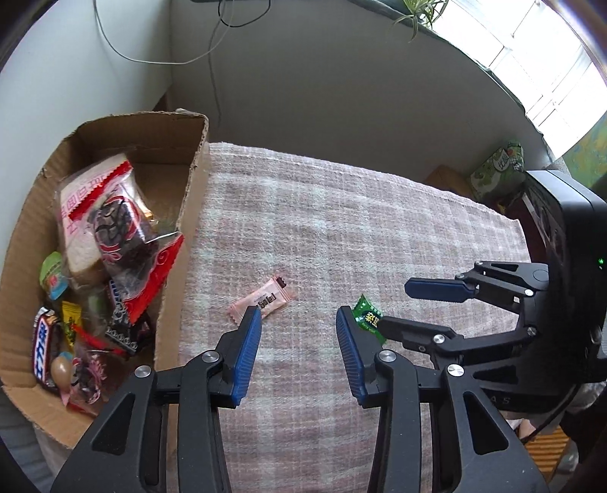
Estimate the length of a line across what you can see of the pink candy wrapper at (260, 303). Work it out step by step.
True span ≈ 2.0 cm
Opposite edges: (253, 292), (268, 314)
Apparent span = √((268 − 253)² + (314 − 292)²) = 27 px
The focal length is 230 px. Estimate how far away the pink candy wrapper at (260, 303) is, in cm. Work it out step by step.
Distance = focal length × true span ÷ apparent span = 230 × 2.0 ÷ 27 = 17.0 cm
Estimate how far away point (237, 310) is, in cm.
16.6
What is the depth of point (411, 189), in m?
0.270
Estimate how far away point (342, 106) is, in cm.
55.1
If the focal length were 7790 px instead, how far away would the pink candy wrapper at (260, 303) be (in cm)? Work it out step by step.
Distance = focal length × true span ÷ apparent span = 7790 × 2.0 ÷ 27 = 577.0 cm
